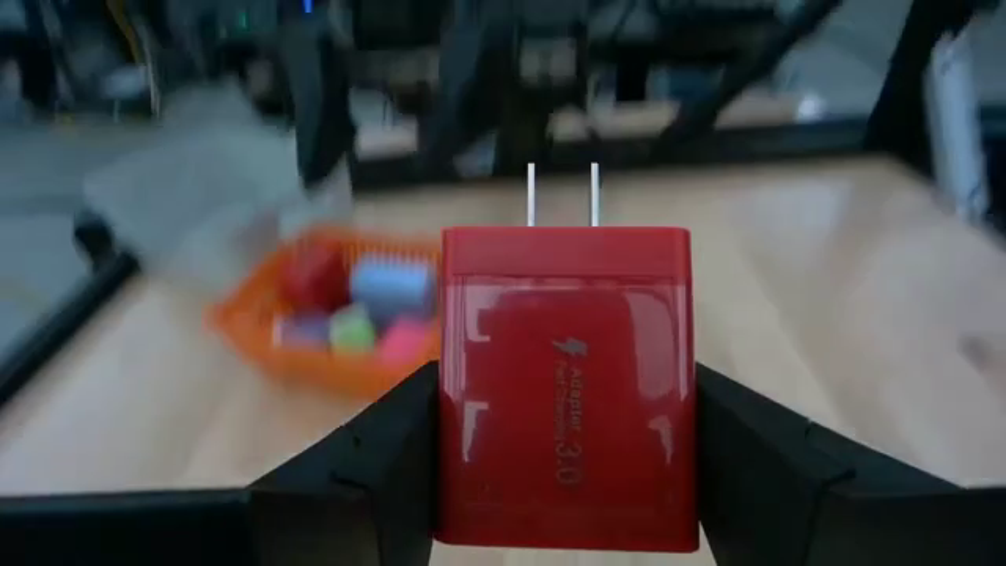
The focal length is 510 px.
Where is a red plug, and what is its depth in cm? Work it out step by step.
Position in the image: (568, 368)
Edge pixels: (440, 389), (693, 389)
Size in pixels = 693 − 440 = 253 px
Actual size ≈ 4.3 cm
Distance from the camera = focal length × actual size / size in pixels = 510 × 4.3 / 253 = 8.7 cm
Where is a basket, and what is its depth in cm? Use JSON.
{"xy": [348, 371], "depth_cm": 30.0}
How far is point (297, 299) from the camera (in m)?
0.34
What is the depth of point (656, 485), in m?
0.08
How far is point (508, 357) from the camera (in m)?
0.09
